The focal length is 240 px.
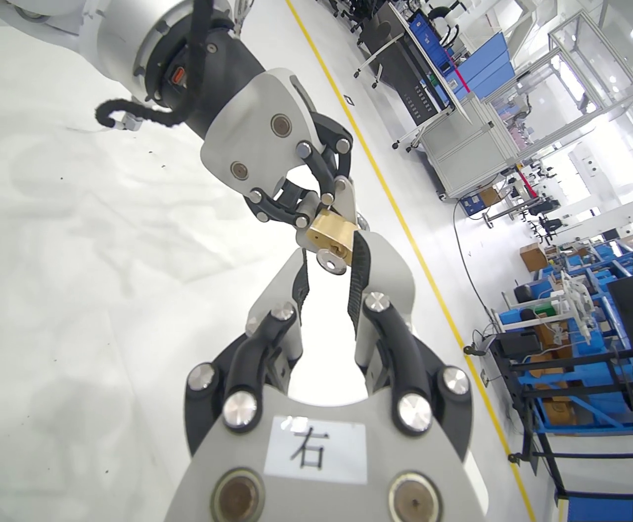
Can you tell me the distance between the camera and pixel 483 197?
3.379m

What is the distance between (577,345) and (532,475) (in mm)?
1321

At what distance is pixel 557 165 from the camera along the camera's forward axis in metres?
5.289

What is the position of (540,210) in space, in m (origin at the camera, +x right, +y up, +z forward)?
(5.293, 0.943, 5.464)

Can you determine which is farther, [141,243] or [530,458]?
[530,458]

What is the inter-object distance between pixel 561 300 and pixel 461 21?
12.989ft

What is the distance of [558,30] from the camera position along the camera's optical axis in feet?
6.538

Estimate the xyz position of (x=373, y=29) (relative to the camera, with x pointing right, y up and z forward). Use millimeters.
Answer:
(805, 3419, 3483)

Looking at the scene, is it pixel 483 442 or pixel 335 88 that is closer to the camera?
pixel 483 442

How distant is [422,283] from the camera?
2009 mm

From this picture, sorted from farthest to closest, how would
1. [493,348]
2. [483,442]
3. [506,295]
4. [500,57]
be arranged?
1. [500,57]
2. [506,295]
3. [493,348]
4. [483,442]

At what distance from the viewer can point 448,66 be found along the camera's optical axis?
2490 mm

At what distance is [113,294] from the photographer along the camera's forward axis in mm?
217

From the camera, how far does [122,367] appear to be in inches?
7.93

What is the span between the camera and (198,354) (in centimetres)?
24.0

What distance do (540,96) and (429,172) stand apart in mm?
1394

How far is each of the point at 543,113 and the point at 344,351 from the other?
3623 mm
